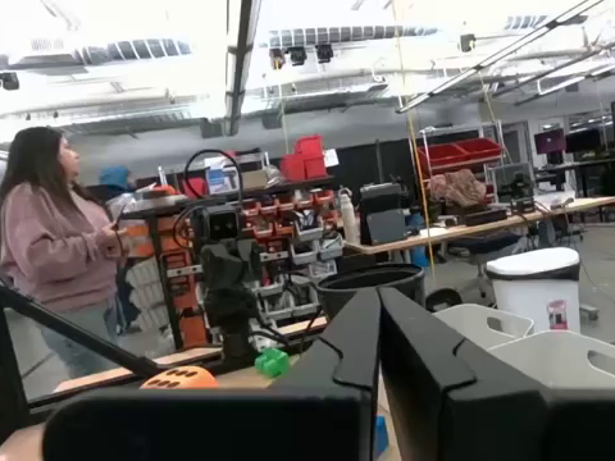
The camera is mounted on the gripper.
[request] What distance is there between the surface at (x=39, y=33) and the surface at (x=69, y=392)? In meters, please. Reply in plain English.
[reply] I'd say 4.01 m.
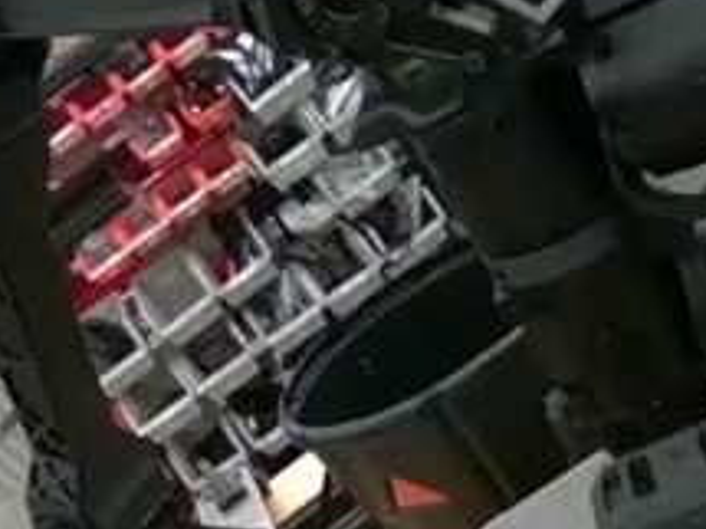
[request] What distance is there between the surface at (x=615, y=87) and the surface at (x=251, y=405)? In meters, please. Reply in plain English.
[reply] I'd say 2.10 m.
